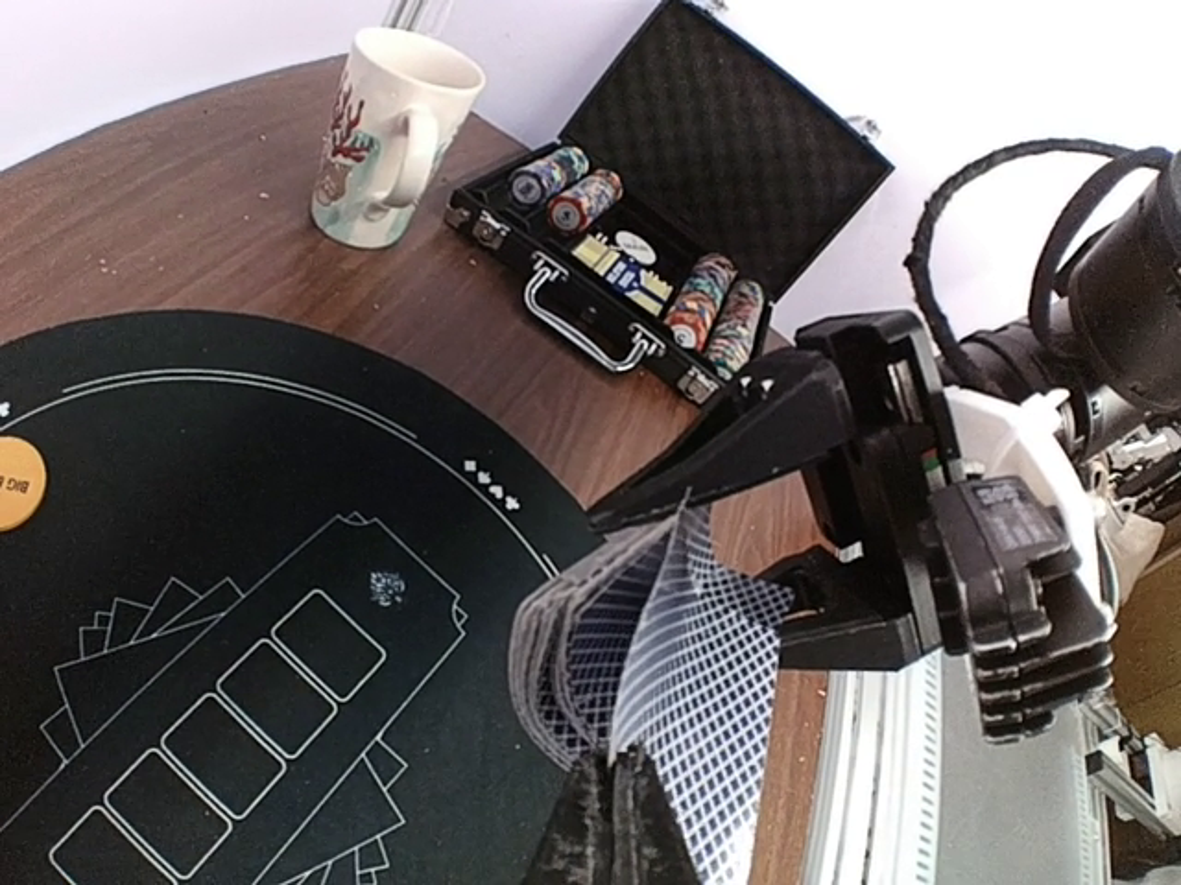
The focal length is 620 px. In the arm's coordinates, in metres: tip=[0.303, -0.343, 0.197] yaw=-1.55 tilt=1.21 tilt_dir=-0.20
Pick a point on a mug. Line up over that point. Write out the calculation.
Mug: pixel (408, 91)
Where the gripper would land: (393, 840)
Gap right in the image ≈ -0.111 m (as if seen from straight overhead; perspective puts the point's pixel right of the landing spot)
Gap up in the image ≈ 0.341 m
Image right, in the arm's axes = (cos(yaw), sin(yaw)) = (cos(-1.55), sin(-1.55)) = (0.021, -1.000)
Image up, in the arm's axes = (-sin(yaw), cos(yaw)) = (1.000, 0.021)
Move = gap right × image right + gap up × image up = -0.111 × (0.021, -1.000) + 0.341 × (1.000, 0.021) = (0.339, 0.118) m
Goal = tip + move = (0.303, -0.343) + (0.339, 0.118) = (0.642, -0.225) m
Length of the move = √(0.339² + 0.118²) = 0.359 m
Lined up already (within 0.02 m)? 0.359 ≥ 0.02, so no
